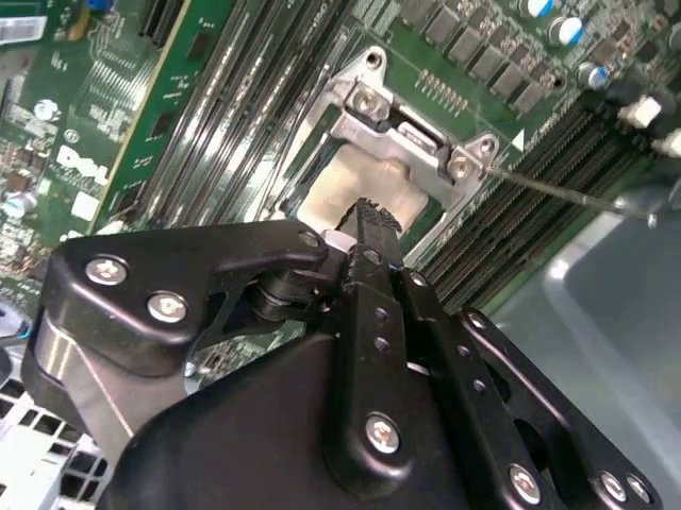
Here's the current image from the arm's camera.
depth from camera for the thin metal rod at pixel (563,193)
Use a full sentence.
Looking through the camera, the thin metal rod at pixel (563,193) is about 17.6 centimetres away.
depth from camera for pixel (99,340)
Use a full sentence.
Looking through the camera, pixel (99,340) is about 6.5 centimetres away.
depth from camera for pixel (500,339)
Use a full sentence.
Looking through the camera, pixel (500,339) is about 11.7 centimetres away.
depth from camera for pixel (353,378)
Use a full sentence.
Looking through the camera, pixel (353,378) is about 7.0 centimetres away.
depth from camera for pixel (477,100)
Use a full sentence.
Looking through the camera, pixel (477,100) is about 15.8 centimetres away.
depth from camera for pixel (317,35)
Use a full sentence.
Looking through the camera, pixel (317,35) is about 14.5 centimetres away.
